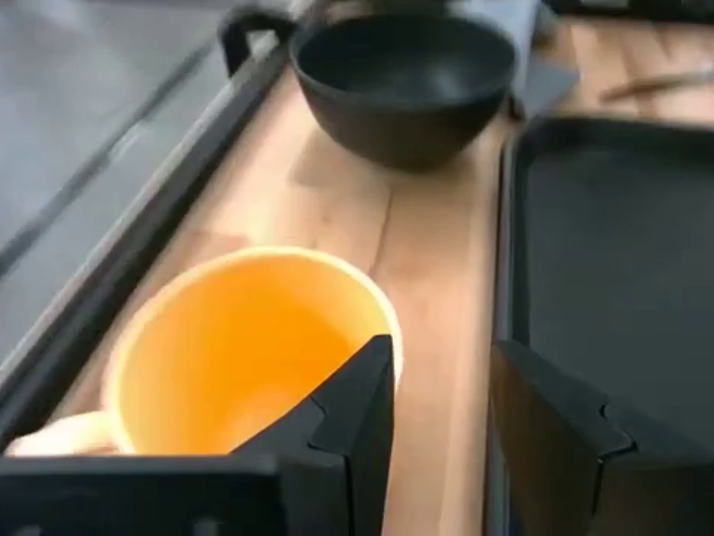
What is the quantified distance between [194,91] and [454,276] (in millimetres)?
2301

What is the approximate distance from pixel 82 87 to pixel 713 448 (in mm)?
2749

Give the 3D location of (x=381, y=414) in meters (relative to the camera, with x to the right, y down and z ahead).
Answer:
(0.004, 0.024, 0.080)

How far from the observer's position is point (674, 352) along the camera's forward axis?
0.825 feet

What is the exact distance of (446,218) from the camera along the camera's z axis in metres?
0.34

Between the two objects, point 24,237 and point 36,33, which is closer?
point 24,237

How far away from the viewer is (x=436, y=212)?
34.9 centimetres

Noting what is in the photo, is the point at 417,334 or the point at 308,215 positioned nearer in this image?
the point at 417,334

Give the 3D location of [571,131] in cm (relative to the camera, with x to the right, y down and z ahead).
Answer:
(17.4, -11.0, 37.4)

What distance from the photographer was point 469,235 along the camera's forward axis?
32.9cm

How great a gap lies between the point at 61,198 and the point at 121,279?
5.839 ft

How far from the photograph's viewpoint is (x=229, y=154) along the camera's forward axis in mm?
387

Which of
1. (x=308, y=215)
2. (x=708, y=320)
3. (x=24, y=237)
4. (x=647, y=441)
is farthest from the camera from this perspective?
(x=24, y=237)

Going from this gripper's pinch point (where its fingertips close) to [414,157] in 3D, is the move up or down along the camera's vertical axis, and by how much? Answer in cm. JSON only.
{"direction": "up", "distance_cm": 9.4}

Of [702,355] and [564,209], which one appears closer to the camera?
[702,355]

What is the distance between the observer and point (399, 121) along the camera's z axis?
288 mm

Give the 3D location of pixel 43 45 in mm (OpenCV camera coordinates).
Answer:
(-1672, -1195, 2736)

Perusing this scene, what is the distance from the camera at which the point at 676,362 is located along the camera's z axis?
0.25 m

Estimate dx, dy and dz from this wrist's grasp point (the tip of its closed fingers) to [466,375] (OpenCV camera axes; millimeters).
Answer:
(39, 37, 145)

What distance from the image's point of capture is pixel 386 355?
3.71 inches

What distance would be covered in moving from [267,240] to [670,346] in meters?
0.25

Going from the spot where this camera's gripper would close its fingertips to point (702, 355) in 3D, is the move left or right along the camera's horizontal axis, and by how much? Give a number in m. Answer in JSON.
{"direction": "right", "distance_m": 0.171}

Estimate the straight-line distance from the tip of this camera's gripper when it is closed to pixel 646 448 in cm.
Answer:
5.4

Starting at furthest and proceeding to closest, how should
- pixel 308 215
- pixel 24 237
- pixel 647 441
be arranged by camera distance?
pixel 24 237
pixel 308 215
pixel 647 441

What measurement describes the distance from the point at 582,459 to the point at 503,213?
275mm

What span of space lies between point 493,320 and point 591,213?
13.6 cm

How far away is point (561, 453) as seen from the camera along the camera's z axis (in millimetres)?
67
